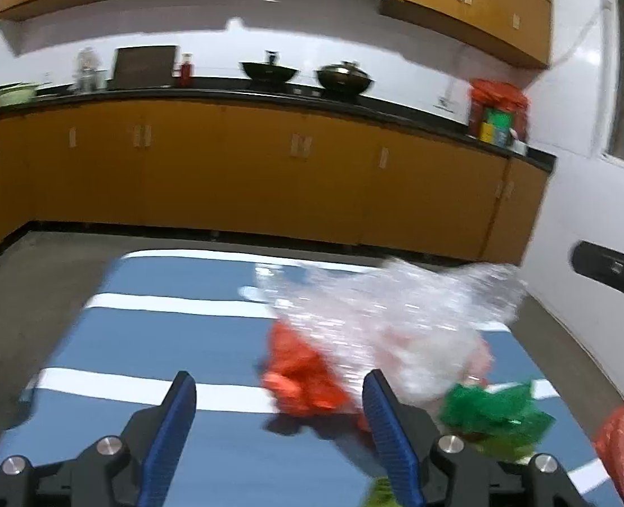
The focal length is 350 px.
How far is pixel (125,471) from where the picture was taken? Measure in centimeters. 5.7 cm
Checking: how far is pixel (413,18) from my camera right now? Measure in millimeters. 1716 mm
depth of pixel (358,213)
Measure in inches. 68.2 in
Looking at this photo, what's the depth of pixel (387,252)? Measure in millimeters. 1898 mm
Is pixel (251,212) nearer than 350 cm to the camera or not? yes
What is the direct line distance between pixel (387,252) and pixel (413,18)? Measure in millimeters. 1488 mm
